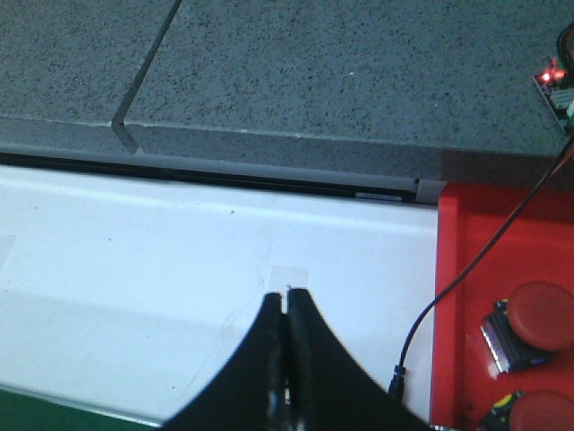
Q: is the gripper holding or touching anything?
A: it doesn't seem to be holding anything, though its blurry tips make it hard to tell if it's touching the white surface.
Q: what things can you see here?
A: there's a white panel, a red tray with round red-topped black parts, a dark cable, a speckled grey surface, a bit of a circuit board with a red light, and a dark gripper.
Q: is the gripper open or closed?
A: it looks closed
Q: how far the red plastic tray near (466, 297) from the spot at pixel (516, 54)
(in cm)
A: 17.5 cm.
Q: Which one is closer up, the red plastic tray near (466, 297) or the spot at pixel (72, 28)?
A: The red plastic tray near (466, 297).
